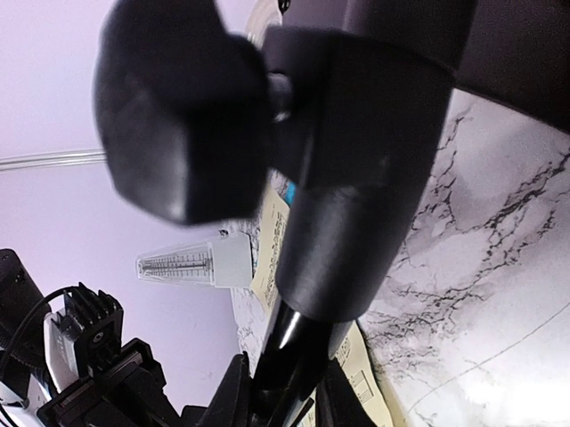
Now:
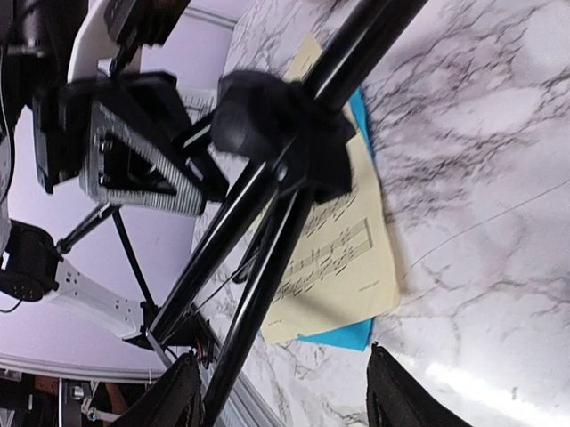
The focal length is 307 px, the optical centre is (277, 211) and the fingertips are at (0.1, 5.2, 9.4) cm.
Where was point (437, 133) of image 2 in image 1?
[399, 289]
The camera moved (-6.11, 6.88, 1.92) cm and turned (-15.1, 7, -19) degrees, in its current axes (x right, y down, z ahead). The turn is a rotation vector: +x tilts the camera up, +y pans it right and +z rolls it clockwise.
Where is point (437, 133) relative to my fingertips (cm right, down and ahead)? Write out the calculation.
Same point in image 1: (399, 289)
Lens distortion: too large to triangulate
Depth by eye ≈ 17.4 cm
Right of the camera ≈ 10.2 cm
Down from the camera ≈ -5.0 cm
From the fingertips = (right, down, depth) − fingertips = (10.2, -5.0, 17.4) − (0.1, 5.2, 9.4) = (10.1, -10.2, 8.0) cm
Would the fingertips close on that exact spot? no
